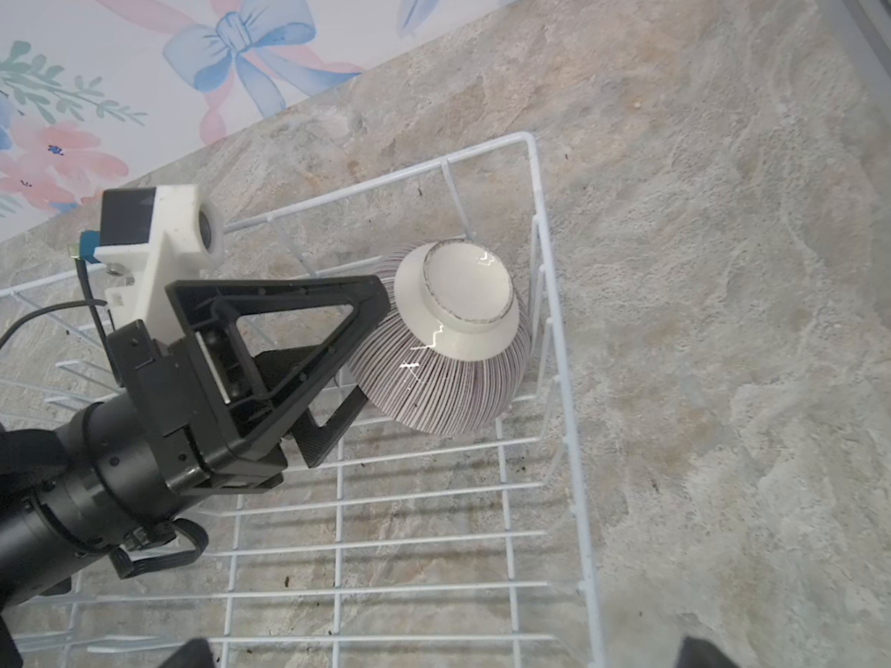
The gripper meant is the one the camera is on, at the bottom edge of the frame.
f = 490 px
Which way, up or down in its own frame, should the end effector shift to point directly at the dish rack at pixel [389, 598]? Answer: It's down in the gripper's frame.
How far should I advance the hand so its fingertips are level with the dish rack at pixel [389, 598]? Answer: 16.6 cm in the pointing direction.
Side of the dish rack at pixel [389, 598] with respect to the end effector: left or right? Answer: left
